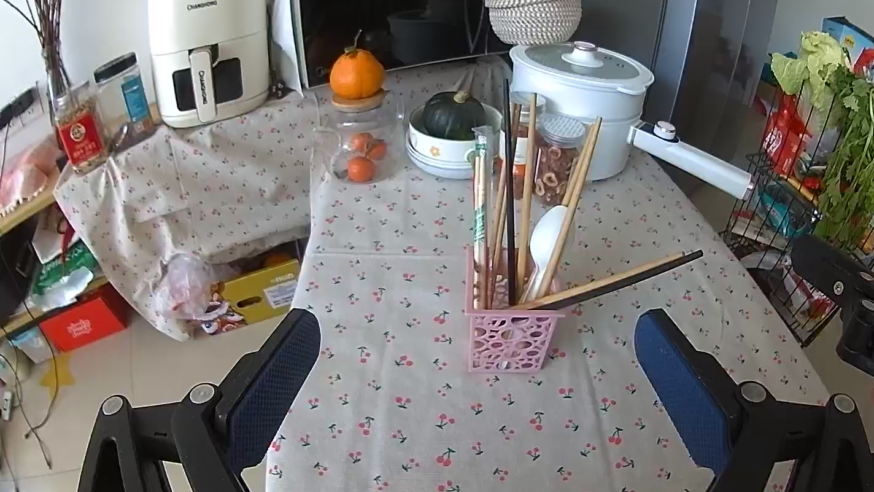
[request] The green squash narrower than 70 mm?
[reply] no
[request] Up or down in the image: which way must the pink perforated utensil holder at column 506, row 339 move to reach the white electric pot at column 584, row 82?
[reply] up
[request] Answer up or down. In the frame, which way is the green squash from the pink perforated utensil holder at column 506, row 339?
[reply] up
